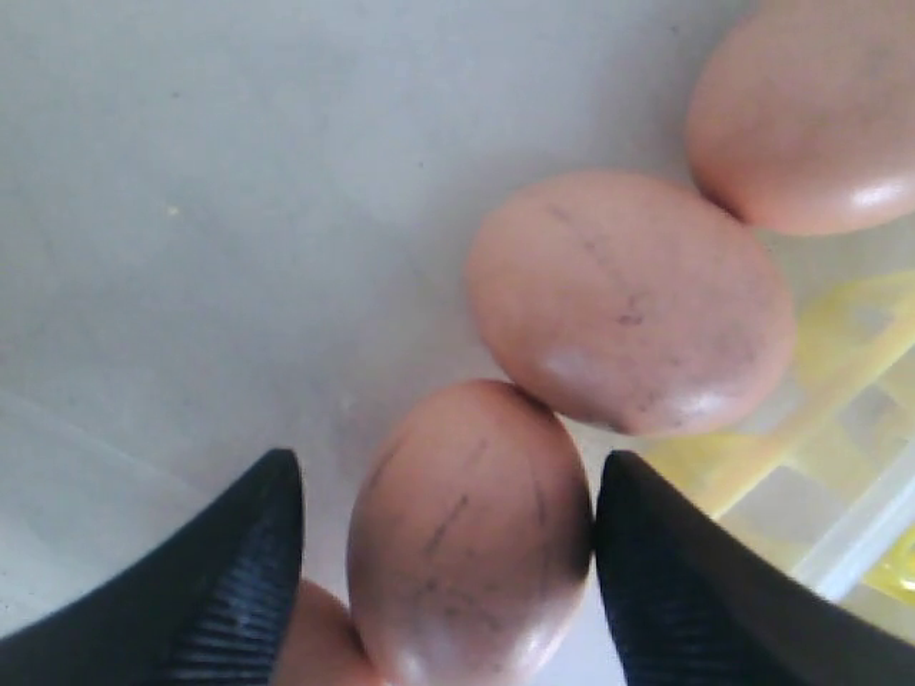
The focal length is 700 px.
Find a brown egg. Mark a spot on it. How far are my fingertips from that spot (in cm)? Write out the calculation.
Where the fingertips would meet: at (451, 499), depth ~ 12.0 cm
Brown egg: at (472, 525), depth ~ 10.4 cm
Forward = object depth - fingertip depth = 10.4 - 12.0 = -1.6 cm
Right of the fingertips ~ 0.3 cm
Down from the fingertips ~ -0.1 cm
Distance = sqrt(forward**2 + right**2 + down**2) = sqrt((-1.6)**2 + 0.3**2 + (-0.1)**2) = 1.6 cm
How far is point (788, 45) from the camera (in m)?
0.106
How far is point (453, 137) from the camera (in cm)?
13.2
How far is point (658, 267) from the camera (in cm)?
10.4
